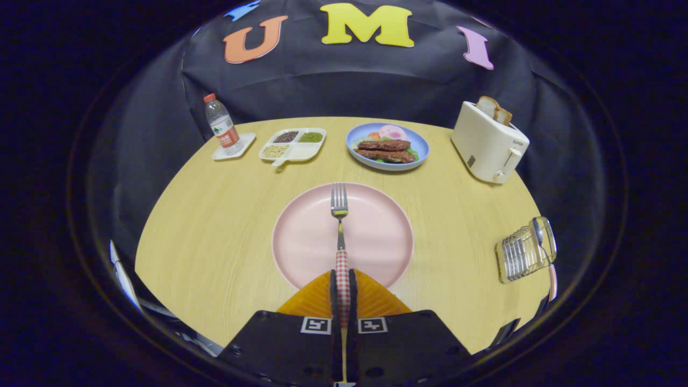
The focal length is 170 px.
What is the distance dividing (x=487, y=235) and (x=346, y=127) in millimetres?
505

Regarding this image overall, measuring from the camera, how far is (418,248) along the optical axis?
9.53 inches

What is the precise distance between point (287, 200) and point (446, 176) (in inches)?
14.00

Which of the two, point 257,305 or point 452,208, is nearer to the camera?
point 257,305

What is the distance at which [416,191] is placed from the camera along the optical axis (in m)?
0.327

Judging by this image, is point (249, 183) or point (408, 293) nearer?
point (408, 293)

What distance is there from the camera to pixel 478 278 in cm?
19.0

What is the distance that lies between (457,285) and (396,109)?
2.284 ft

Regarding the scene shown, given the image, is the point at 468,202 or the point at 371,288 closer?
the point at 371,288

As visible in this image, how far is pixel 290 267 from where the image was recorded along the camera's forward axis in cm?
21.2

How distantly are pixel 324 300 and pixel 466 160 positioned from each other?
468mm

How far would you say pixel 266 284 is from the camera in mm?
200

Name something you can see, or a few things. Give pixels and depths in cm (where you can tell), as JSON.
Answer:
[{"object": "pink plate", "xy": [300, 236], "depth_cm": 25.1}, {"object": "wire holder", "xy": [524, 252]}]

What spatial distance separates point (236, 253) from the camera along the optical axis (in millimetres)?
230

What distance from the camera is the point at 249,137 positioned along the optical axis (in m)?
0.457

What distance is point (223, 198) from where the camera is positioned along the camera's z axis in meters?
0.314

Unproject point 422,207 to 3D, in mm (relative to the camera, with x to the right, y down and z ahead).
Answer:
(134, 22, 298)

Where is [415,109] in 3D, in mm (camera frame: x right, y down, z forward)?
(274, -416, 588)
